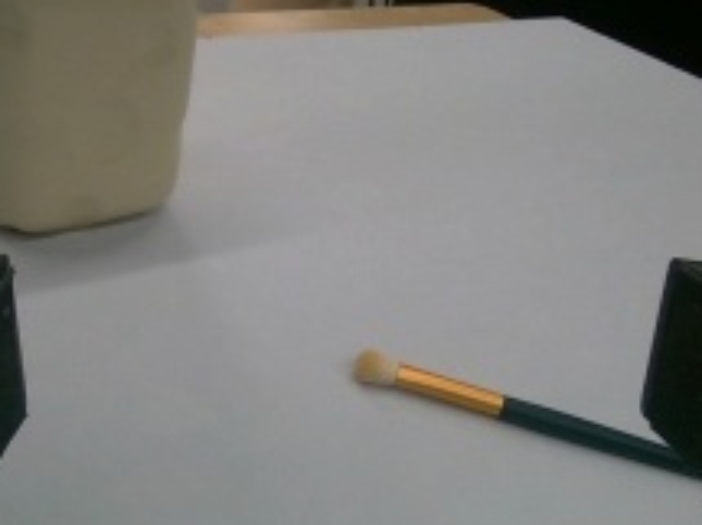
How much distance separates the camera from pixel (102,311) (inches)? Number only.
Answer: 9.3
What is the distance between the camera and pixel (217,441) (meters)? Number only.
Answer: 0.205
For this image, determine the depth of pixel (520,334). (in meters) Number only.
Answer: 0.286
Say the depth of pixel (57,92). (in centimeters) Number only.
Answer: 22.4
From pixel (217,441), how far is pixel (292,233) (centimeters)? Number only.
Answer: 12.1
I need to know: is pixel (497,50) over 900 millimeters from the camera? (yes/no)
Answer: no
